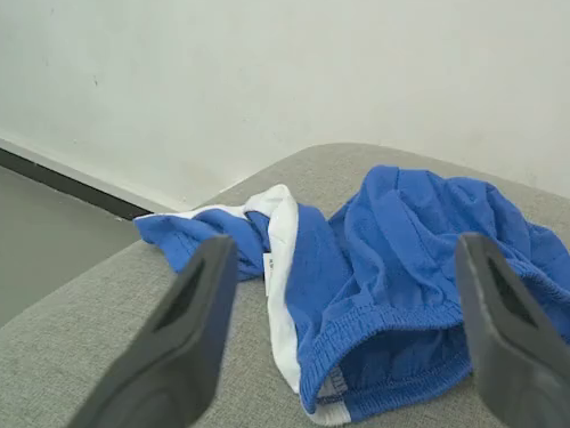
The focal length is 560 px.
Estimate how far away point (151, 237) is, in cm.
39.8
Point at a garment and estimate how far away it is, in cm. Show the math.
Position in the image: (393, 287)
Edge pixels: (364, 177), (399, 407)
Span in pixels = √((399 − 364)² + (407 − 177)²) = 233 px
True span ≈ 13.0 cm
Depth = focal length × true span / span in pixels = 560 × 13.0 / 233 = 31.2 cm
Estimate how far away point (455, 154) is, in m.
0.756
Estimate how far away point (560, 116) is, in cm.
67.5
